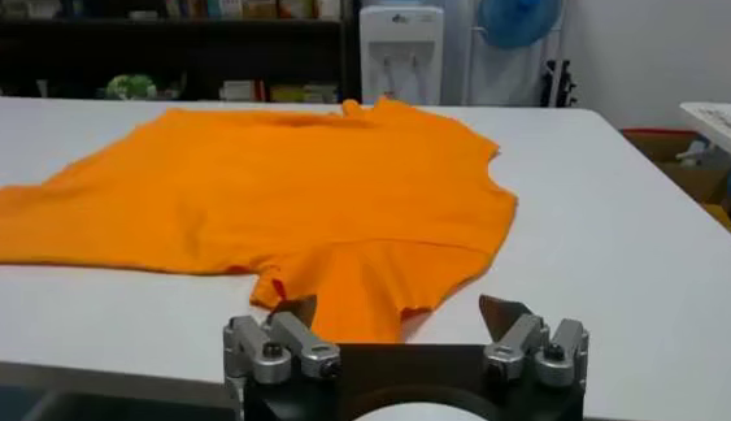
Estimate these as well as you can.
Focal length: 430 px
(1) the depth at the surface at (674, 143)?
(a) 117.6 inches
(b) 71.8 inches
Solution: b
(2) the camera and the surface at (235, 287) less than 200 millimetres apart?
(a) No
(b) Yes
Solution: a
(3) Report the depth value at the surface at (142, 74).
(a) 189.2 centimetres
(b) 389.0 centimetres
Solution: a
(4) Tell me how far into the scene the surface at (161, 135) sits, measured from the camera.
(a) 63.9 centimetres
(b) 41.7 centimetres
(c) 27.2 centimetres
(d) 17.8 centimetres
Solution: a
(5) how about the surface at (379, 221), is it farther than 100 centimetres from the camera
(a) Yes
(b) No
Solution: b
